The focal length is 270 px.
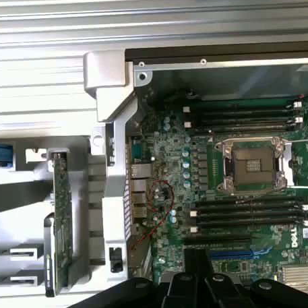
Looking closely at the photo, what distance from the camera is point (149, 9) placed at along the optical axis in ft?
1.294

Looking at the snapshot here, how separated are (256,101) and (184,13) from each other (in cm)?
16.8

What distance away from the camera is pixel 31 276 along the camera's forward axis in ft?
1.173

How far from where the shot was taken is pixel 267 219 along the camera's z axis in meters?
0.345

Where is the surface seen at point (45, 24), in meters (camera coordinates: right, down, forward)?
(-0.163, -0.196, 0.410)

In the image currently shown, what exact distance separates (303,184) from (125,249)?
0.266 meters

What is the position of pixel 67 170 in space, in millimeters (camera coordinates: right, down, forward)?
(-110, 22, 349)

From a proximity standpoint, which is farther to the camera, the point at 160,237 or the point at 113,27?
the point at 113,27

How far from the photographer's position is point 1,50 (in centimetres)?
41.3

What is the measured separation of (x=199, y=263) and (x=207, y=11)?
37.3 centimetres

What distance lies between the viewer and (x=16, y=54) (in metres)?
0.411

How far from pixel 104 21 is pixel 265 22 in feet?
0.777

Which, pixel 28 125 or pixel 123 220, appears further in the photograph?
pixel 28 125

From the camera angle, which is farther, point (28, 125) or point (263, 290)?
point (28, 125)

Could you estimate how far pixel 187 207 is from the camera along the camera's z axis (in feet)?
1.169

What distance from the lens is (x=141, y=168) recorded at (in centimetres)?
33.4

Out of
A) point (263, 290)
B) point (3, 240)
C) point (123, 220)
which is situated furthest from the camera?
point (3, 240)

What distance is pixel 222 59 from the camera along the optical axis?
212mm

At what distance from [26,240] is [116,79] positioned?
28.7 cm

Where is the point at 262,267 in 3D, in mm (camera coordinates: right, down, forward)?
(147, 154, 344)

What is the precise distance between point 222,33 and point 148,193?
0.255 m

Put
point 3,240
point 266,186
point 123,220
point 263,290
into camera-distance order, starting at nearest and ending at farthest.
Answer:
point 263,290 → point 123,220 → point 266,186 → point 3,240

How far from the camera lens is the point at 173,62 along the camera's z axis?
0.214 m
